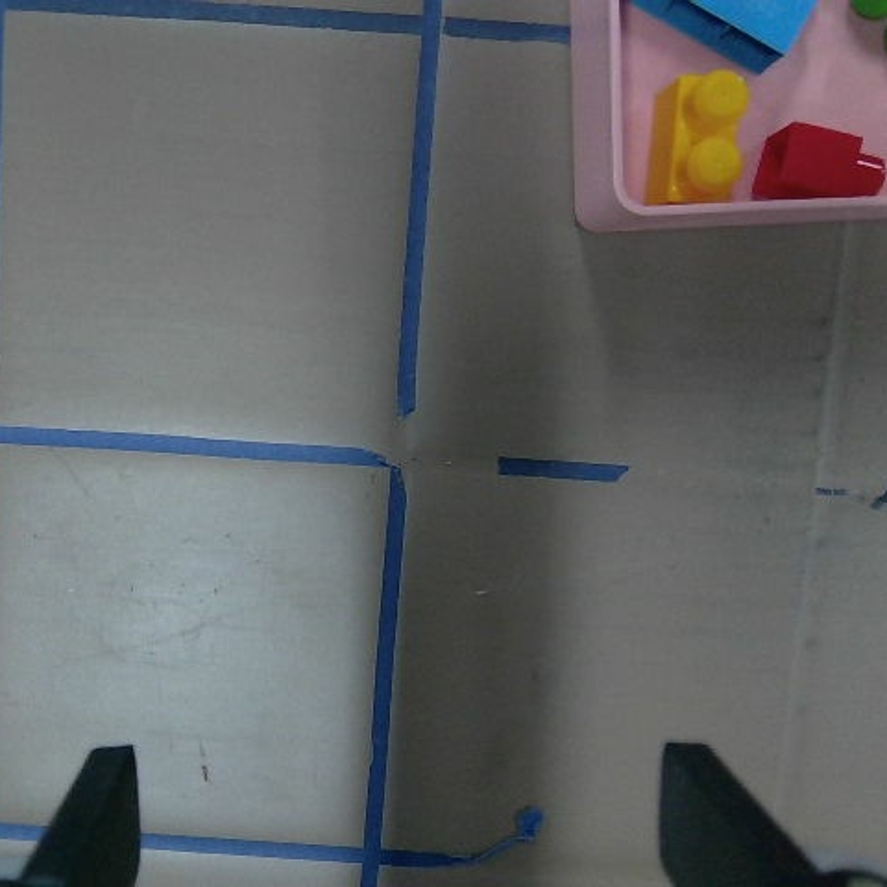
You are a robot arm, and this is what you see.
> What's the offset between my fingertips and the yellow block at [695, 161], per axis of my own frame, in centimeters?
16.1 cm to the right, 16.7 cm up and 28.2 cm forward, gripper frame.
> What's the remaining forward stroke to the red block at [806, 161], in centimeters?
Around 30.5 cm to go.
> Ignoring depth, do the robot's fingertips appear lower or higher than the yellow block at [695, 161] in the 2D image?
The robot's fingertips are lower in the 2D image.
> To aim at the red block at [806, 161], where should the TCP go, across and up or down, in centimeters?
Go 22.8 cm to the right and 17.2 cm up.
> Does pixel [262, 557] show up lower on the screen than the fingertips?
No.
